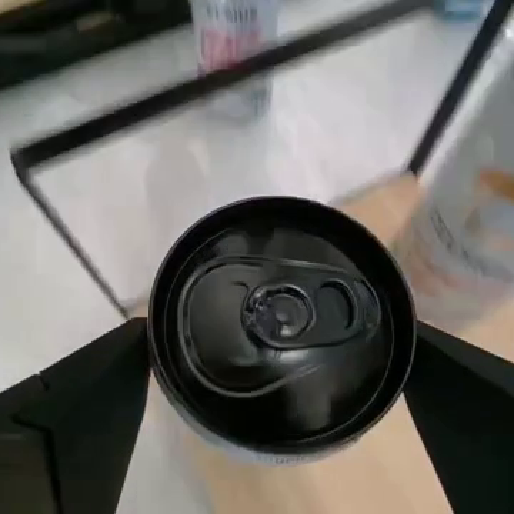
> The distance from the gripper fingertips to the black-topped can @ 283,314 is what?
1.4 cm
